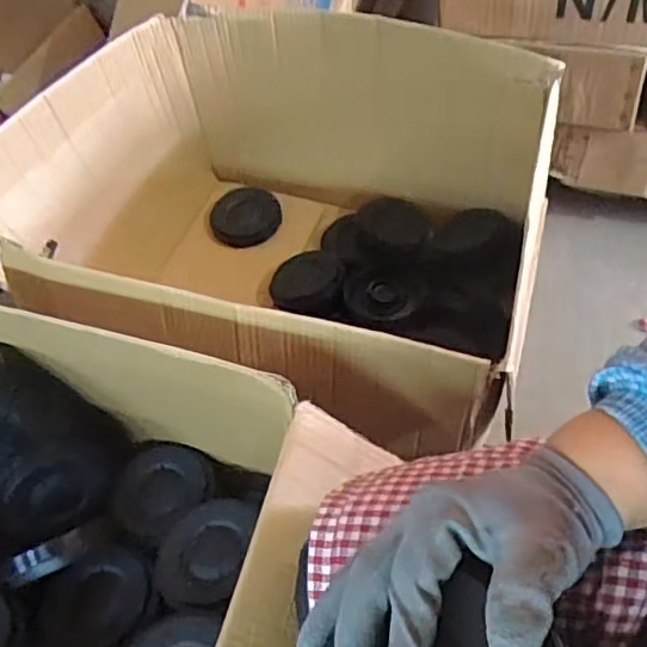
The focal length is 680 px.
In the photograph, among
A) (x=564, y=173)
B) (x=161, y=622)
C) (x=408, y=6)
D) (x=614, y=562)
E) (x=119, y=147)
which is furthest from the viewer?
(x=408, y=6)

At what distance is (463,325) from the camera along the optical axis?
0.994 meters

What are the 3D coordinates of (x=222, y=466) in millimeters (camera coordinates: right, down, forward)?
(-121, 173, 828)

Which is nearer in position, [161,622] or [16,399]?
[161,622]

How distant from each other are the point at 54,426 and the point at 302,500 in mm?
361

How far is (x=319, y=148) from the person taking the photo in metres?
1.195

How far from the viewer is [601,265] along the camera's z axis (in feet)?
5.266

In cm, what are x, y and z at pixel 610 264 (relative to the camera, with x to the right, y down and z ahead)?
(69.0, -14.2, 159.9)

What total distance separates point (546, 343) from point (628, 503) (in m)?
1.284

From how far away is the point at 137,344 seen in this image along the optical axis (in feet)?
2.149

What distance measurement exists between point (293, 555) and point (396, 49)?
2.465 ft

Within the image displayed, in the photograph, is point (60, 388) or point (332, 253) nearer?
point (60, 388)

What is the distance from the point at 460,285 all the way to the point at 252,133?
1.444ft

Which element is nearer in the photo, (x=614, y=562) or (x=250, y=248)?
(x=614, y=562)

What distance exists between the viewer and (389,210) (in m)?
1.123

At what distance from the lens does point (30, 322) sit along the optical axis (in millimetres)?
702

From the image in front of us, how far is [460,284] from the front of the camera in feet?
3.368

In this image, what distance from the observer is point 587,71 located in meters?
1.381

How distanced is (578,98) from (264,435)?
110.4 centimetres

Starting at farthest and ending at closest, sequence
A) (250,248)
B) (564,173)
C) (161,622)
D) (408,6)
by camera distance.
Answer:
(408,6) > (564,173) > (250,248) > (161,622)

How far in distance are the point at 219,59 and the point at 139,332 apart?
0.476 meters

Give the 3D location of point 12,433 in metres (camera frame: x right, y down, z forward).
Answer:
(-0.331, 0.118, 0.741)

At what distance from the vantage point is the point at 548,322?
1.581 meters
